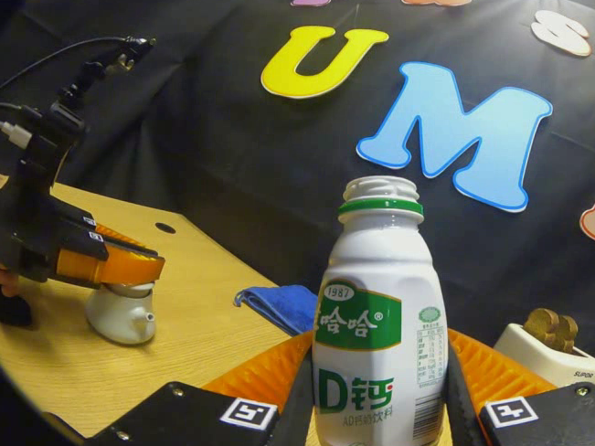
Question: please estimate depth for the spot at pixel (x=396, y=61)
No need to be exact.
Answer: About 54 centimeters

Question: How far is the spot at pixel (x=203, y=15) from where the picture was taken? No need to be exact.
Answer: About 73 centimeters

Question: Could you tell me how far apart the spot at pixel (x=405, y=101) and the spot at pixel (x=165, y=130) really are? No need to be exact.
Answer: About 65 centimeters

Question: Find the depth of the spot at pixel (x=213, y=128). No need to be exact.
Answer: About 74 centimeters

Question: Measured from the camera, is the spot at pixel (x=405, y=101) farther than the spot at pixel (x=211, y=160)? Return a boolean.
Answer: False

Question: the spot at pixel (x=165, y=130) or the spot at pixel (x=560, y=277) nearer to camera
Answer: The spot at pixel (x=560, y=277)

